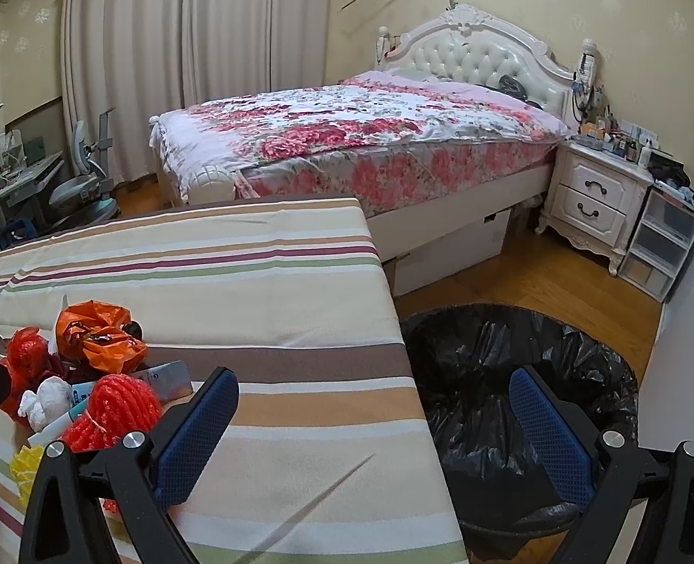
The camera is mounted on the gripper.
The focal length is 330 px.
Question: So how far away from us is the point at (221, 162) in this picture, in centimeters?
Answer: 60 cm

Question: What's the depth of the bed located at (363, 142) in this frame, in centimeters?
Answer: 75 cm

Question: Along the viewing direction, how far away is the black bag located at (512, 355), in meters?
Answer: 0.34 m

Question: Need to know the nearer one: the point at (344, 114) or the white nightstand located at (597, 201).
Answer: The point at (344, 114)

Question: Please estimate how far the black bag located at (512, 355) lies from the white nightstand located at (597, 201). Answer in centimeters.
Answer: 146 cm

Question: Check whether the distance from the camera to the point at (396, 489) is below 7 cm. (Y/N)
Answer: N

